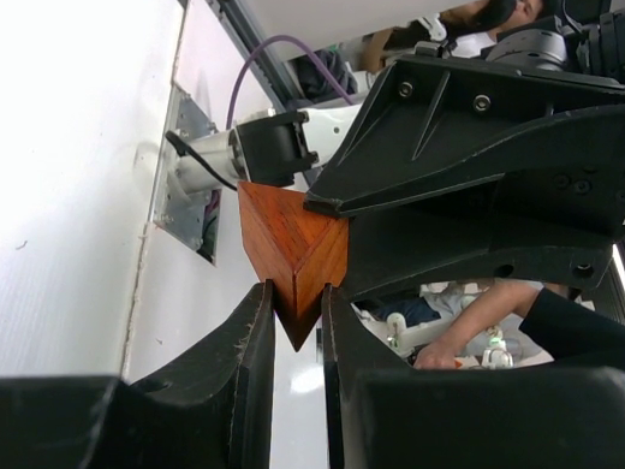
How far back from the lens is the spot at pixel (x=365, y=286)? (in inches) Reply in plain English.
About 6.6in from the camera.
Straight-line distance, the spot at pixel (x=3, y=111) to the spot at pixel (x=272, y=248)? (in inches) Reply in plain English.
roughly 13.6in
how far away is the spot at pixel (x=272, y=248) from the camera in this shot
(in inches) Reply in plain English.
5.4in.
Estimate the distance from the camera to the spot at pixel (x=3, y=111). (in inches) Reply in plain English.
That's 14.6in.
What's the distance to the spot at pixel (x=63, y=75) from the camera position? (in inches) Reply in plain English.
That's 17.2in.
